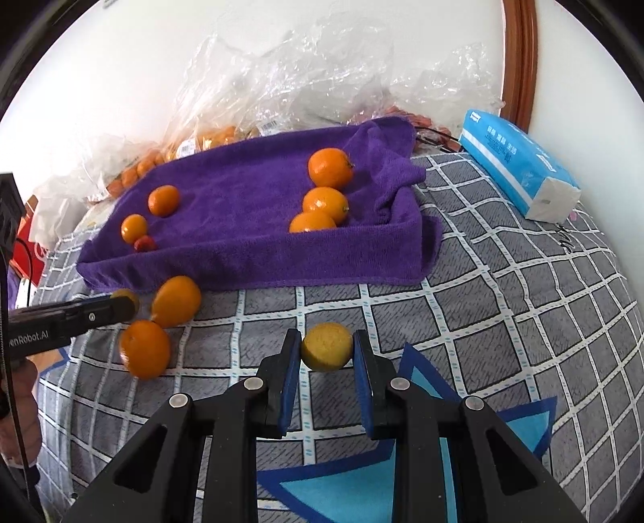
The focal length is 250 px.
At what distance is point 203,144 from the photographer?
322mm

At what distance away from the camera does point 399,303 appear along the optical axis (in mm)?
150

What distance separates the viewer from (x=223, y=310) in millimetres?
161

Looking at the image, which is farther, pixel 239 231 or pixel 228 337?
pixel 239 231

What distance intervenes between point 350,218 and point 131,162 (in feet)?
1.424

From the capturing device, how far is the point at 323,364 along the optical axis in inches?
4.07

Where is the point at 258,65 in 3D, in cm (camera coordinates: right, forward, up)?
(-10.9, 28.3, 33.6)

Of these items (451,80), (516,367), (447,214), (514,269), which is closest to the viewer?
(516,367)

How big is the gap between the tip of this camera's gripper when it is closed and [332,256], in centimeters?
5.2

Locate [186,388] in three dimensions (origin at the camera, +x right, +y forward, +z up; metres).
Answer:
(-0.087, 0.124, -0.071)

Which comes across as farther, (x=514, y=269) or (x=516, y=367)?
(x=514, y=269)

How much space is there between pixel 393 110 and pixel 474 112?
0.128 metres

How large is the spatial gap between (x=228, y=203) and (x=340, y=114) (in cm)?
20.0

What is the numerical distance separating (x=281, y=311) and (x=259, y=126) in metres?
0.288

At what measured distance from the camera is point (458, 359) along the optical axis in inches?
4.66

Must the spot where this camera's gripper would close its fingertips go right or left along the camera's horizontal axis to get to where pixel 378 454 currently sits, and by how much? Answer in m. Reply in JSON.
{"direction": "right", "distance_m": 0.024}

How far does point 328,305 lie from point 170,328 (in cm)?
11.7

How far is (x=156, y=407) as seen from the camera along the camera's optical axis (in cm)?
11.4

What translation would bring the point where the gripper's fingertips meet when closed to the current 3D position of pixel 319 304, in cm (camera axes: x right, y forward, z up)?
(-0.5, 2.7, 1.8)

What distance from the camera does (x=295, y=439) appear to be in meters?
0.104

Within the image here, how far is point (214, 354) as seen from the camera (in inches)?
5.49

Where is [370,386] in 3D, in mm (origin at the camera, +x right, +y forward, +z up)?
(15, 76, -37)

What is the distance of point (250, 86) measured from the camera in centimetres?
30.1

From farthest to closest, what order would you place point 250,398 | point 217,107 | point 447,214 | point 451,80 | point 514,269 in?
1. point 217,107
2. point 451,80
3. point 447,214
4. point 514,269
5. point 250,398

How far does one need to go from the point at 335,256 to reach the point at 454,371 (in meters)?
0.097

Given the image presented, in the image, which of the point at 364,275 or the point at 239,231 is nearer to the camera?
the point at 364,275

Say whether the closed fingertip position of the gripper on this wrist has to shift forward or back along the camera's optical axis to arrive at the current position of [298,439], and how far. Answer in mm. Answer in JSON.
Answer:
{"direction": "back", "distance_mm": 25}
